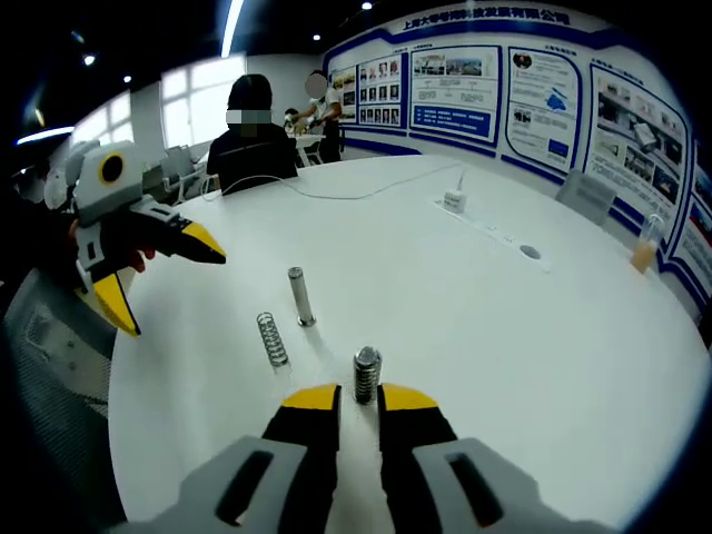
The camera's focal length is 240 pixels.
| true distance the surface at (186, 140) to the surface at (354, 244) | 182 in |
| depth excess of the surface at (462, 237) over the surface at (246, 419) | 8 in |
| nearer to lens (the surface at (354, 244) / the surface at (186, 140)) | the surface at (354, 244) |
